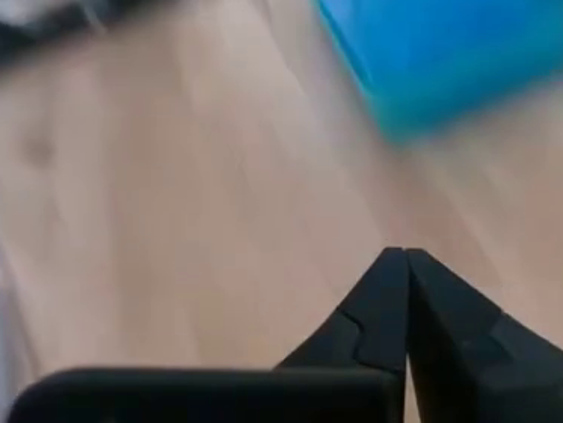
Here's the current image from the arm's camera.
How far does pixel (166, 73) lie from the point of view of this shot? I'd say 50.6 cm.
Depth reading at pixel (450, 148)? Estimated at 33.2 cm.
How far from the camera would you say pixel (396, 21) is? Looks like 38.5 cm.
